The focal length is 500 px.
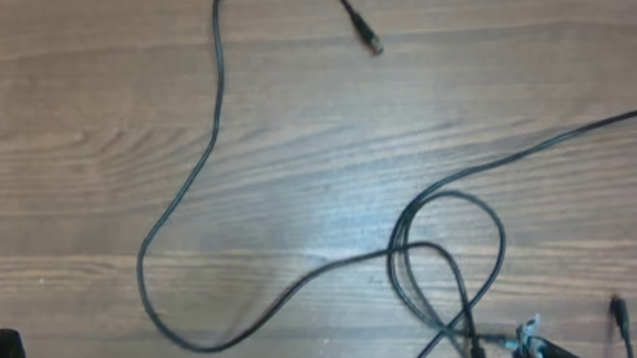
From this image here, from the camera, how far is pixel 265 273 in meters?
0.465

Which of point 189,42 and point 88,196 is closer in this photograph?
point 88,196

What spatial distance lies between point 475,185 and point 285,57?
225 millimetres

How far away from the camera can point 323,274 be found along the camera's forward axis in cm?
46.8

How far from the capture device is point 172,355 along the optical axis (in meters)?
0.446

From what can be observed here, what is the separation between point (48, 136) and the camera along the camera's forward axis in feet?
1.565

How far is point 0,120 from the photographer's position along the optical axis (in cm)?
47.7

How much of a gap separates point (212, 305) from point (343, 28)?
0.305 metres

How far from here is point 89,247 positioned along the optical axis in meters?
0.459

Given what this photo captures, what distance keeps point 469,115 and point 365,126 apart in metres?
0.103

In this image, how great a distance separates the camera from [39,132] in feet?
1.566

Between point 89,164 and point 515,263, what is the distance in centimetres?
41.9

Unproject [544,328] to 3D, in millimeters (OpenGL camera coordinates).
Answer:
(204, -136, -470)

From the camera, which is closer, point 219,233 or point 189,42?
point 219,233

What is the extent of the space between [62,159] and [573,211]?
498mm

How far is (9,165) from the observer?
1.539 ft

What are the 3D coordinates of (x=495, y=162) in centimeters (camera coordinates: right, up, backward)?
(16.9, 1.5, -49.6)

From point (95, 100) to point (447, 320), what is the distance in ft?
1.324

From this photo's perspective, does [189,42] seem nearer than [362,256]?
No

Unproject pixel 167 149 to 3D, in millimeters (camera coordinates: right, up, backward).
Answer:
(-150, 29, -481)

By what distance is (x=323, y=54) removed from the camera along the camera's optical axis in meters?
0.509
